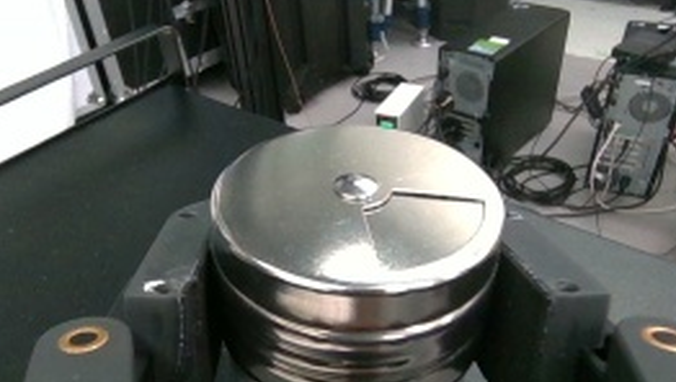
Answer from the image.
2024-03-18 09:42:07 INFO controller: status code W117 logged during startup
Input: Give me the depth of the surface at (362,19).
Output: around 206.8 centimetres
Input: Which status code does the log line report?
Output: The log line reports status code W117.
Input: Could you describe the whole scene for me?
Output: A shiny, round metal container with a lid sits between two dark gripper jaws, above or near a black surface. In the background, computer towers and coiled black cables rest on a grey floor, along with a small white box.
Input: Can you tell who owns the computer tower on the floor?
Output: No, the photo doesn't show who owns it.
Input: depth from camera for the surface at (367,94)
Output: around 204.0 centimetres
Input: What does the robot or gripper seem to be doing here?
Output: Gripping a round metal container
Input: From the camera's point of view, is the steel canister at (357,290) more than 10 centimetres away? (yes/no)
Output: no
